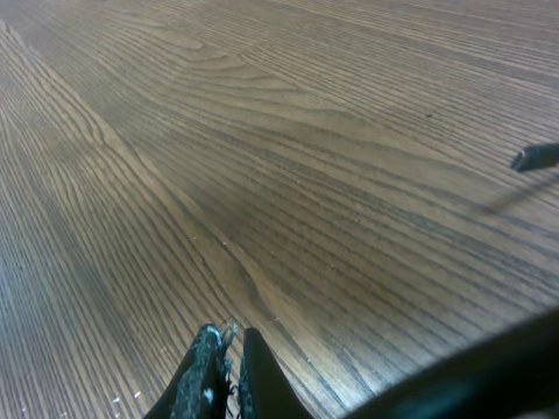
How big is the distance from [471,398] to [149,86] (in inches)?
12.85

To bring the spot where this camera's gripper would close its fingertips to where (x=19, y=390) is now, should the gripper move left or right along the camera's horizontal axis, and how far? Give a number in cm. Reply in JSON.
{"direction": "left", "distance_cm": 12.6}

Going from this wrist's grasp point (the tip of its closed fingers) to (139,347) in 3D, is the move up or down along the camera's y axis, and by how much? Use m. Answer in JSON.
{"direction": "down", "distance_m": 0.037}

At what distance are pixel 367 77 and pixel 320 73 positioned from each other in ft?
0.12

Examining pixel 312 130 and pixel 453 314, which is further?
pixel 312 130

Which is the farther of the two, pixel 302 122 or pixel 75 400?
pixel 302 122

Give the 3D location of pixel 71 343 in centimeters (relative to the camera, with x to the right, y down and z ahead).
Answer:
(-11.3, 7.3, 19.4)

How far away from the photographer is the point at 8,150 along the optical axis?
0.32 meters

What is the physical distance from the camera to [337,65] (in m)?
0.30

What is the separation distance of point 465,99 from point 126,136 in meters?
0.25

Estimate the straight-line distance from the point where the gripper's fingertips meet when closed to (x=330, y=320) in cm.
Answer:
9.4

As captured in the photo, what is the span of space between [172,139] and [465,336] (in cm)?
22.5

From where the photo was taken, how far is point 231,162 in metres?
0.26

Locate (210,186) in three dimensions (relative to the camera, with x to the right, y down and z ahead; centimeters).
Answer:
(-4.6, -1.5, 24.7)

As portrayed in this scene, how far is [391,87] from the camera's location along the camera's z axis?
272 millimetres

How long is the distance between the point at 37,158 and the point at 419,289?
310 mm

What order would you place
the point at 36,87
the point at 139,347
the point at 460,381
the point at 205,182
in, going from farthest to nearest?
the point at 36,87 > the point at 205,182 > the point at 139,347 > the point at 460,381

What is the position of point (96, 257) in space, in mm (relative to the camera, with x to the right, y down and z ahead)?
(-115, 31, 227)

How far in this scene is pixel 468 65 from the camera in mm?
270

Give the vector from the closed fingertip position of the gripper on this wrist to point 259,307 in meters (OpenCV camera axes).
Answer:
(0.000, 0.015, 0.095)

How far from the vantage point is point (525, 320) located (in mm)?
167

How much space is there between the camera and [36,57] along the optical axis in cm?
43.5

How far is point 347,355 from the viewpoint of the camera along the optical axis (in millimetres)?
170

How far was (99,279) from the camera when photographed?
217 mm

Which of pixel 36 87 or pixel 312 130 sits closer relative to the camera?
pixel 312 130

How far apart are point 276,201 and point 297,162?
0.109 feet

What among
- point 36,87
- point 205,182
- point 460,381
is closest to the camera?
point 460,381
